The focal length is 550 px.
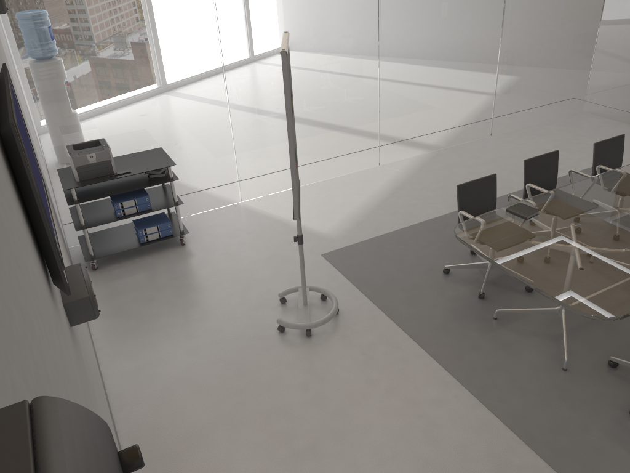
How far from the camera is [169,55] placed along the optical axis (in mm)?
5205

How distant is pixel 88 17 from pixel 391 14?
10.5 ft

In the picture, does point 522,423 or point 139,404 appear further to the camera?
point 139,404

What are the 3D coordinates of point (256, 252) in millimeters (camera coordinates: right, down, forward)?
(-559, 151, 5245)

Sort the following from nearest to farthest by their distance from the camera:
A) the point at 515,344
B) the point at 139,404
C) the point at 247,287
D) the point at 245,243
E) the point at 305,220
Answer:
the point at 139,404 < the point at 515,344 < the point at 247,287 < the point at 245,243 < the point at 305,220

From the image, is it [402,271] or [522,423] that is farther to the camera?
[402,271]

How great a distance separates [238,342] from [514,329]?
206 cm

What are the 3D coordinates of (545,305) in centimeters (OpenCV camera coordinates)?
(181, 54, 428)

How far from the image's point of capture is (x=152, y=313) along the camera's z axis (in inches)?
176

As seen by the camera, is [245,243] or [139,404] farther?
[245,243]

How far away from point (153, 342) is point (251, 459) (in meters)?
1.39

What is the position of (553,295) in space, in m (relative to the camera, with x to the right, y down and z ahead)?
(1.40, 0.35, 3.20)

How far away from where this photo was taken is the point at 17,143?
1.55 meters

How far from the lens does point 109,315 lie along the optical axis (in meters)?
4.49

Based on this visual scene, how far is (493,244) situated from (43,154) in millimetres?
4042

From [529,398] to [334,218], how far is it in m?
2.84

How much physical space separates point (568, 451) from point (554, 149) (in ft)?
16.2

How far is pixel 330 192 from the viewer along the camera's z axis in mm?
6336

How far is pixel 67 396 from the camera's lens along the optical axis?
4.37 ft

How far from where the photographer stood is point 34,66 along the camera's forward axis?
4.72m

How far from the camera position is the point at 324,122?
6.31 m

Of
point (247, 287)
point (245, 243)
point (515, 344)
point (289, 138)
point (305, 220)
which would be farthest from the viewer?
point (305, 220)

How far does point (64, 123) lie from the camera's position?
16.5 ft
